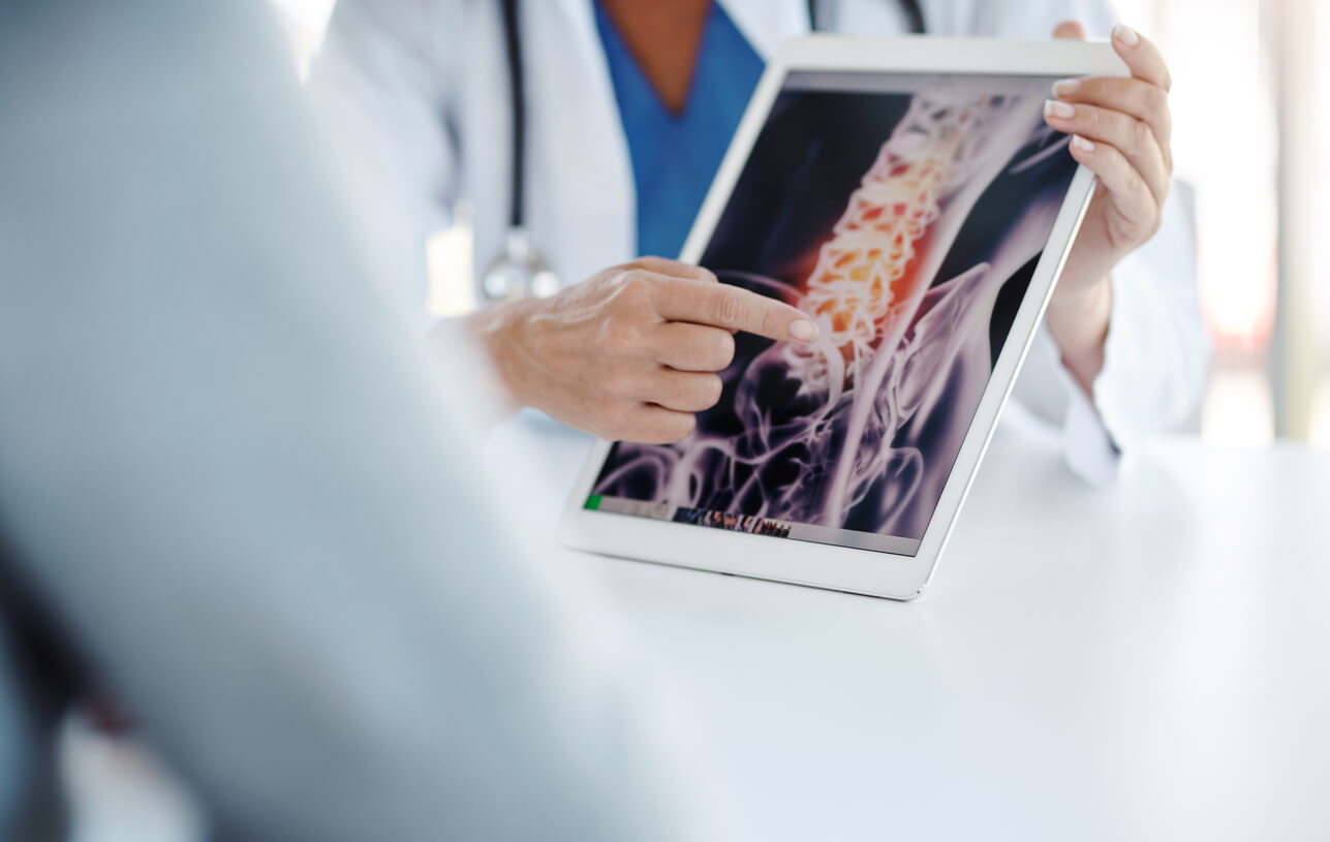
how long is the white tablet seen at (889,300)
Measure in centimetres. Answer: 25.5 centimetres.
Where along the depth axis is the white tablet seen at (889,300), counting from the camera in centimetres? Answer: 59.3 centimetres.
